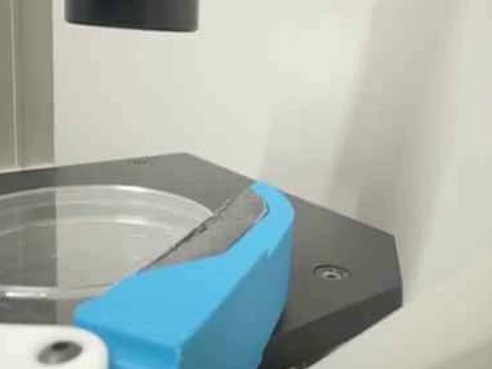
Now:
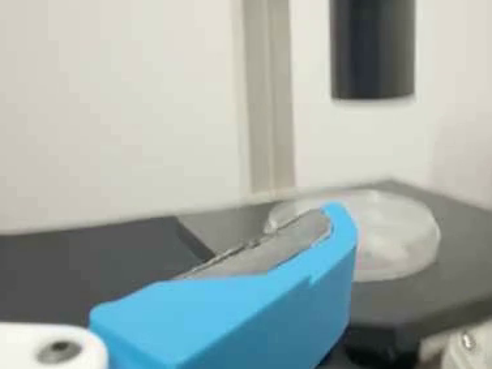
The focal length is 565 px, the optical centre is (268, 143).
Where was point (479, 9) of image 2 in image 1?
out of view
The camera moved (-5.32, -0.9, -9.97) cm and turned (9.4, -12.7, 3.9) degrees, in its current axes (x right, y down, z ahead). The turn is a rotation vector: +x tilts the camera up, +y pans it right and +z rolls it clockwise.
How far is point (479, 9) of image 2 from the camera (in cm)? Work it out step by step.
In image 1: out of view, so can't triangulate
Estimated depth ≈ 49.3 cm
